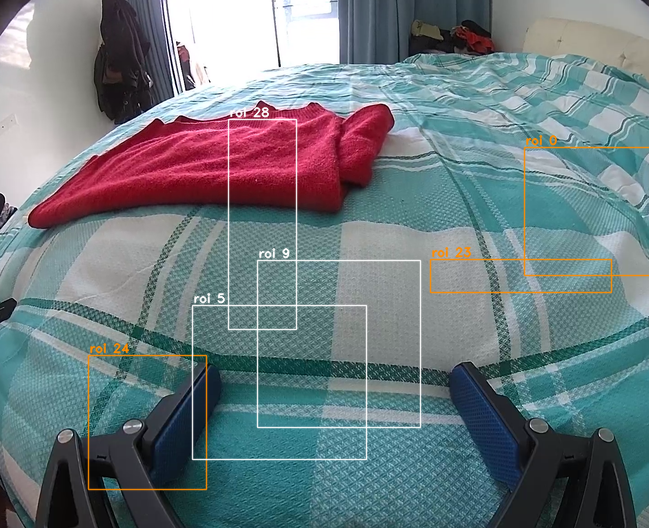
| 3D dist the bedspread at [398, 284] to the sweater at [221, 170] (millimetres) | 138 |
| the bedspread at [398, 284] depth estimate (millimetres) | 114 |
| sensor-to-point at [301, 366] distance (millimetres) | 94 |
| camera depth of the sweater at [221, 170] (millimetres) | 174 |
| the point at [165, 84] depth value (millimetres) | 1932 |
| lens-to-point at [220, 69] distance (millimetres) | 2444 |
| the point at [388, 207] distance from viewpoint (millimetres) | 152 |
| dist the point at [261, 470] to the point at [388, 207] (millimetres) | 139 |
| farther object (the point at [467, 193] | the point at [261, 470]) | point at [467, 193] |
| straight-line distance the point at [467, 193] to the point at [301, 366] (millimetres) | 146 |
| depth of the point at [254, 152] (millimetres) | 197 |
